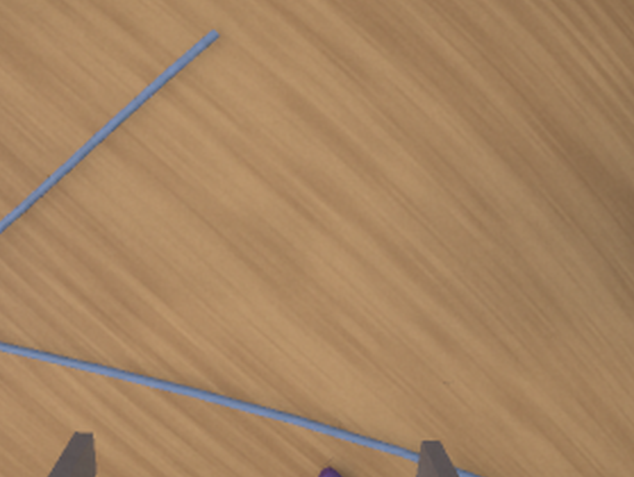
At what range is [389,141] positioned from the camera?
23.7 centimetres

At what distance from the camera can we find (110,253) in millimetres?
236

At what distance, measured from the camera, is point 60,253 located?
0.235 m

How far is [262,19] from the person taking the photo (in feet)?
0.751

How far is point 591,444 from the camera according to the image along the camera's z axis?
0.257 m

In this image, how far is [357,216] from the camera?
0.240m

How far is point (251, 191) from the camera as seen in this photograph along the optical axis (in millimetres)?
236

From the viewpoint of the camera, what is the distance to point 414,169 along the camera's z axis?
0.239 meters
